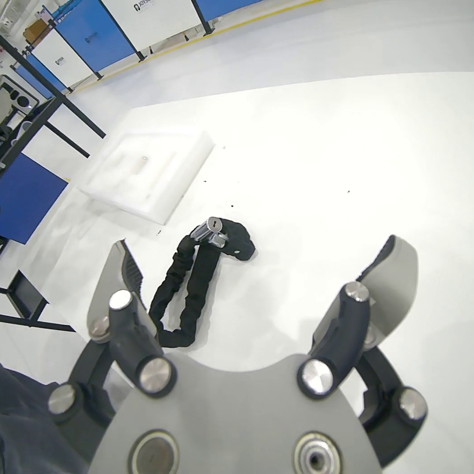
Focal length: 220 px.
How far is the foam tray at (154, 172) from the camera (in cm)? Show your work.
Actual span: about 20.2 cm
Edges: (118, 208), (169, 127)
Apparent span = sqrt((169 - 118)^2 + (208 - 127)^2) = 96 px
Distance = focal length * actual span / apparent span = 220 * 20.2 / 96 = 46.3 cm
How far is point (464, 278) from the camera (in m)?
0.20
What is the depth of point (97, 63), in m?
3.83
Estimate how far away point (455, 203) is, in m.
0.23
